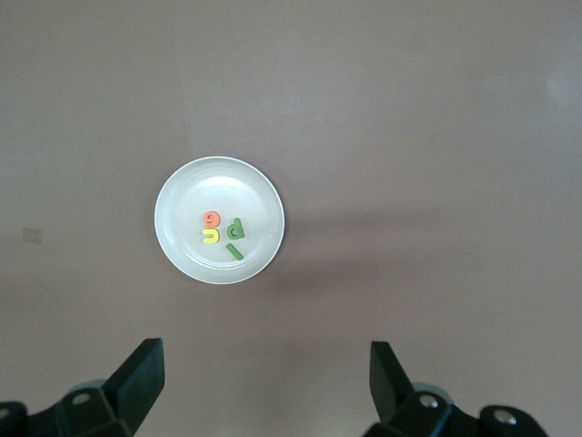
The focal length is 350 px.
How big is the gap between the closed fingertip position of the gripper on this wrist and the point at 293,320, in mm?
427

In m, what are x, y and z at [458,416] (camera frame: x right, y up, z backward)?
(0.049, -0.059, -0.104)

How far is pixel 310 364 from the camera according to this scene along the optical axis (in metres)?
0.588

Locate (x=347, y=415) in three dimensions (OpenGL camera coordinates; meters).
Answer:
(0.094, -0.337, -0.601)

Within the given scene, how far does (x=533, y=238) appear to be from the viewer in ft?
1.793

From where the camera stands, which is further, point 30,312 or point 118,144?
point 30,312

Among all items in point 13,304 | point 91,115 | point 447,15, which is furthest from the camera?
point 13,304

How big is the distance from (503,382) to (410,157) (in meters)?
0.408

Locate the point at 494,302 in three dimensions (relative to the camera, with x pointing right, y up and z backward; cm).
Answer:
(32.4, -13.3, -56.3)

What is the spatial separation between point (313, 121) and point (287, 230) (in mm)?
172

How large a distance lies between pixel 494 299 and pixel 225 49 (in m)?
0.571

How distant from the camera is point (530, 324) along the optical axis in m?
0.567

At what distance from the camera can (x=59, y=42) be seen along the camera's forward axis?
0.521 metres

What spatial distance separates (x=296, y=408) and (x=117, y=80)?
60.4cm

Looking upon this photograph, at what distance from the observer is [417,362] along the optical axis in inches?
22.89

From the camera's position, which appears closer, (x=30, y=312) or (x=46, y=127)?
(x=46, y=127)

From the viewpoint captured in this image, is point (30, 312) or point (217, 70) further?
point (30, 312)

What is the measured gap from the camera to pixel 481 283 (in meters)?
0.559

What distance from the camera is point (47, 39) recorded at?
52.0 centimetres

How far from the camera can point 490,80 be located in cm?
51.5

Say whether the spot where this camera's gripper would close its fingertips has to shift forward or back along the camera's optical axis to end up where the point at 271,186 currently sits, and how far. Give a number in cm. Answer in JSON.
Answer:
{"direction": "forward", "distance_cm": 36.3}

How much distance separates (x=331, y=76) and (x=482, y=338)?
0.481 m

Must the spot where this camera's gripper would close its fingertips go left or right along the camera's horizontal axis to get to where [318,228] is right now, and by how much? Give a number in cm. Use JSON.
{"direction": "right", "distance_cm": 5.1}

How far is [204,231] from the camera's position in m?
0.556

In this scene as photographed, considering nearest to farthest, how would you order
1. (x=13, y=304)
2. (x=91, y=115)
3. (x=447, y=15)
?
(x=447, y=15)
(x=91, y=115)
(x=13, y=304)

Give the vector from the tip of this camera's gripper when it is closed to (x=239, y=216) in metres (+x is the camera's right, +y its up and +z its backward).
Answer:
(-0.074, 0.066, -0.391)

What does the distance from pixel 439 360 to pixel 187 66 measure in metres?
0.615
